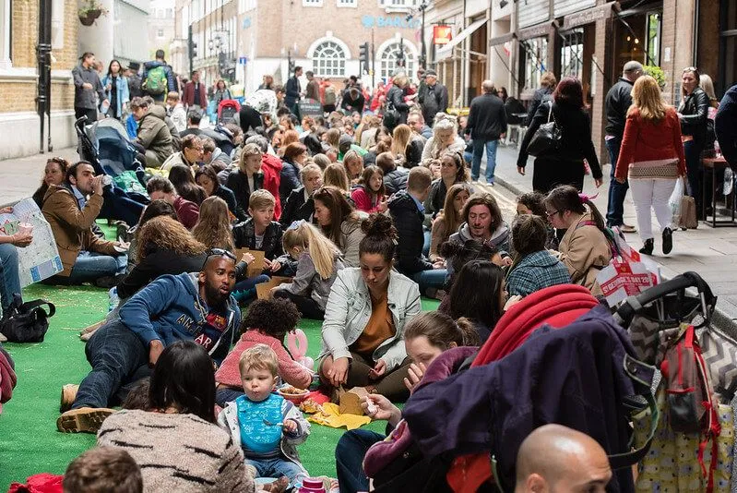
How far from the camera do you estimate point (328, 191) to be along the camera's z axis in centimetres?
1049

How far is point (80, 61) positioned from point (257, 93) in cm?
412

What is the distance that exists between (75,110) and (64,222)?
1732 centimetres

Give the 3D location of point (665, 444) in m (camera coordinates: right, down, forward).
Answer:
(1.03, 0.69, 4.27)

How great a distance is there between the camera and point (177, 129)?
23.8 m

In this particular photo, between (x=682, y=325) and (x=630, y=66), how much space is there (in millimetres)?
10967

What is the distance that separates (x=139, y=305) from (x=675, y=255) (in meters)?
7.05

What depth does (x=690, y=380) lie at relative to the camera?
4.21 m

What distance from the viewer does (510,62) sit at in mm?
35250

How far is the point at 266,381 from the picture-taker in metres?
6.05

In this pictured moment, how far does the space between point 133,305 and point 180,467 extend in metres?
3.53

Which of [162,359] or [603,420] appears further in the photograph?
[162,359]

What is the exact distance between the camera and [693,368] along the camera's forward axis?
420cm

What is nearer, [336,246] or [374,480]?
[374,480]

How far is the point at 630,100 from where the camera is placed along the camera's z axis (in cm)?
1487

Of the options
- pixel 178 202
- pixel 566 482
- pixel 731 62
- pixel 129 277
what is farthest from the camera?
pixel 731 62

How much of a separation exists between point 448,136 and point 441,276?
17.7ft

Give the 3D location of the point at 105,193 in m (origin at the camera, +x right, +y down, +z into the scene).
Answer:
(-2.87, -0.58, 13.41)

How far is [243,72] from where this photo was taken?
259ft

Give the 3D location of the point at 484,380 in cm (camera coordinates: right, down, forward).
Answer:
(34, 39, 359)

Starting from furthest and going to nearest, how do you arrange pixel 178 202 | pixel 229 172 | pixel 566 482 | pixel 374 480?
pixel 229 172 → pixel 178 202 → pixel 374 480 → pixel 566 482

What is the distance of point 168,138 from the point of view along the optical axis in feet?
62.8

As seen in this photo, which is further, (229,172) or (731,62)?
(731,62)
